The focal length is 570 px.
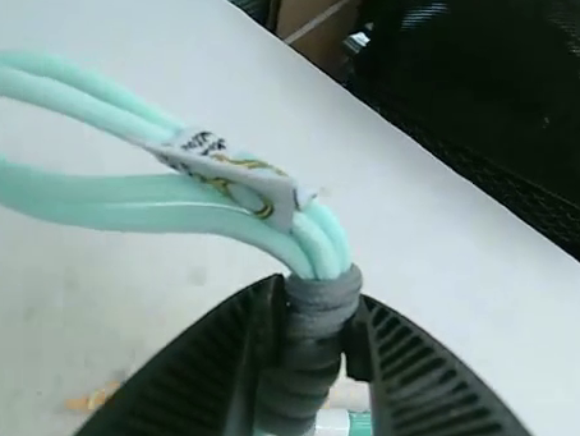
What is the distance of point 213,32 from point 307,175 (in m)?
0.18

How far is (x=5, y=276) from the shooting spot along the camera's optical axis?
36.7 centimetres

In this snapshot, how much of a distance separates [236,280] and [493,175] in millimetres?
470

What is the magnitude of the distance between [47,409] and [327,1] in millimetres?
1427

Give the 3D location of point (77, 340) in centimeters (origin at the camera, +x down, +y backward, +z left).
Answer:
(7.2, -35.7, 12.5)

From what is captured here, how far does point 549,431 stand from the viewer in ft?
1.34

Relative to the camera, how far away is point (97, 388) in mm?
345

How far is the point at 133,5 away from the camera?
0.55 meters

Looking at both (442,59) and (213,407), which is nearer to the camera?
(213,407)

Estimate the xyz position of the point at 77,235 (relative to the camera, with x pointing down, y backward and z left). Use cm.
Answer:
(1.2, -39.6, 13.9)

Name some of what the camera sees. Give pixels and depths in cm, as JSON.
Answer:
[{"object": "mint zipper strap", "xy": [63, 141], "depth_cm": 43.6}]

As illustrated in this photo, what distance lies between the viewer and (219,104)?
0.50 metres

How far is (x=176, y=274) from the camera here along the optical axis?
0.40m

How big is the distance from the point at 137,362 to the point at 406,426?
295 millimetres

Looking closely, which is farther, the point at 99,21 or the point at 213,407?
the point at 99,21

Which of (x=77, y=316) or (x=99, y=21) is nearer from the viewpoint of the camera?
(x=77, y=316)

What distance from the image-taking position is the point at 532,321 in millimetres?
462

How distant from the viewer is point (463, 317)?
17.59 inches
